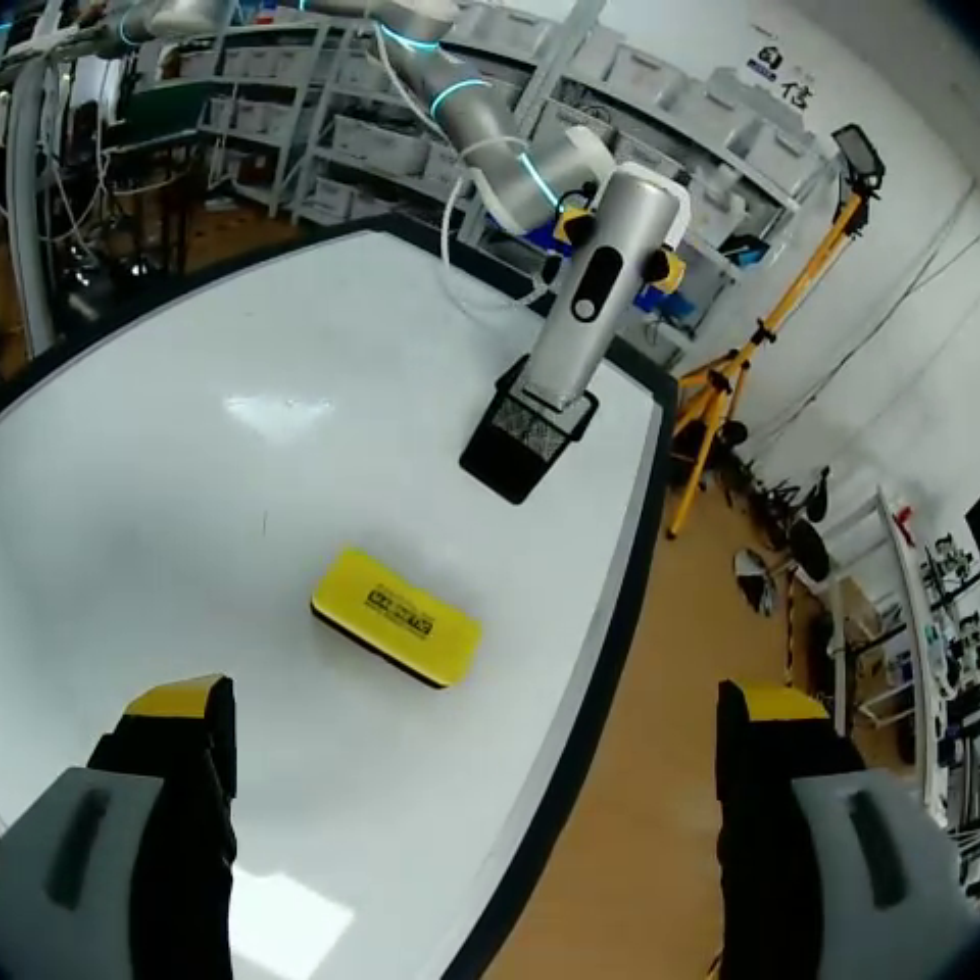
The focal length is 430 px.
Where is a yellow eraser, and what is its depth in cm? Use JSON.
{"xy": [427, 638], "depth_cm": 26.4}
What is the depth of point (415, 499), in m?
0.356
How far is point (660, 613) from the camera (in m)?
1.472
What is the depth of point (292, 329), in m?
0.423
